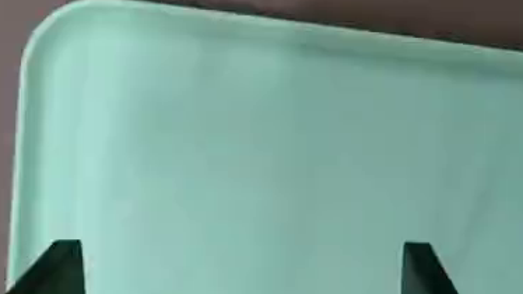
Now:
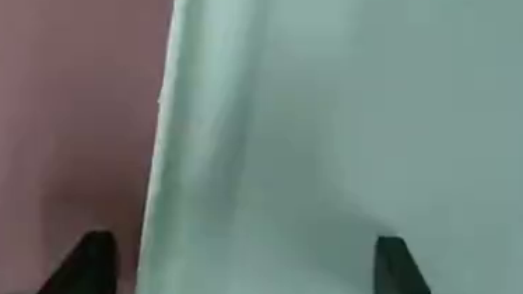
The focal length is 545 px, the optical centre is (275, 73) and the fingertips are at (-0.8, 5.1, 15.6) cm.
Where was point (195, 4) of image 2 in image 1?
[36, 73]
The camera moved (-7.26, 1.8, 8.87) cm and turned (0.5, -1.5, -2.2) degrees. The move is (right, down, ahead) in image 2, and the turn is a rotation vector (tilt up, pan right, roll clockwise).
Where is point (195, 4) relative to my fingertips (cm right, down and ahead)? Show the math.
Match in image 1: (36, 73)
Lens distortion: small
With the camera's turn undone = (36, 73) rotated by (-0.5, 1.5, 2.2) degrees = (53, 69)
Disparity in x = 53 - 195 = -142 px
Pixels from centre = 53 - 275 = -222 px
Depth = (focal length * move right - pixels from centre * move ahead) / disparity = (545 * (-7.26) - (-222) * 8.87) / (-142) = (-3956.7 - (-1969.14)) / (-142) = -1987.56 / (-142) = 14.0 cm
Right of the camera = (x - centre x) * depth / focal length = (195 - 275) * 14.0 / 545 = -2.1 cm
Down from the camera = (y - centre y) * depth / focal length = (4 - 73) * 14.0 / 545 = -1.8 cm
Offset = (right, down, depth) - fingertips = (-2.1, -1.8, 14.0) - (-0.8, 5.1, 15.6) = (-1.3, -6.9, -1.6) cm
Between the fingers? no
